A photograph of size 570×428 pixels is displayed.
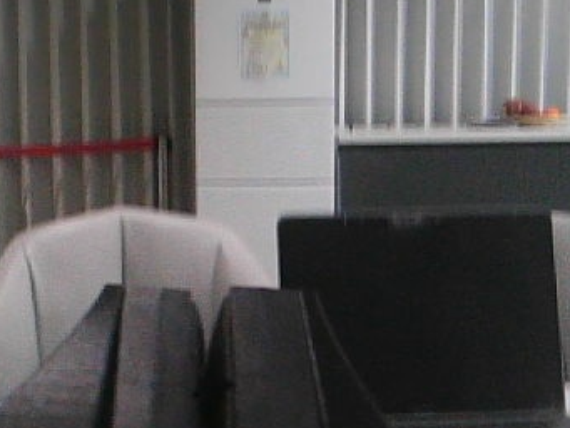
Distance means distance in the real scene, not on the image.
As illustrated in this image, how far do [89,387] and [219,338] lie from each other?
0.076 feet

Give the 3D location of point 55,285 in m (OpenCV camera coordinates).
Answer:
(-0.328, 0.102, 1.159)

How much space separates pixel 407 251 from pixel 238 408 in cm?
81.4

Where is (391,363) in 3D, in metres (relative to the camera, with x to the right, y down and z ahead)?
(0.111, 0.156, 0.888)

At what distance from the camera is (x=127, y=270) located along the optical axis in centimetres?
121.4

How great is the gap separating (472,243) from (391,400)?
18.6 centimetres

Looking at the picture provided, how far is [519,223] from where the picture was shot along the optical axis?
91.1 centimetres

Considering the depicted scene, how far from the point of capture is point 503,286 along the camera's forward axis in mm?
907

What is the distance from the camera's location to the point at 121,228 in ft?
3.986

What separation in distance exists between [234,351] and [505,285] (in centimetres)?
84.5

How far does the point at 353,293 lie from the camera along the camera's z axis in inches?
34.76

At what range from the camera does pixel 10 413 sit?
0.273ft

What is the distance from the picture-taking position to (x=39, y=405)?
8.5 cm

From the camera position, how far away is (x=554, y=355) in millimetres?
912

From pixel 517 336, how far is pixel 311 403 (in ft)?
2.814

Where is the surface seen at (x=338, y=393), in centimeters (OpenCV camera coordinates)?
(0.6, 2.0, 9.5)

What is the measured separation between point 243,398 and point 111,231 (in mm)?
1148

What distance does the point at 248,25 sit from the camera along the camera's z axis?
3.213 metres
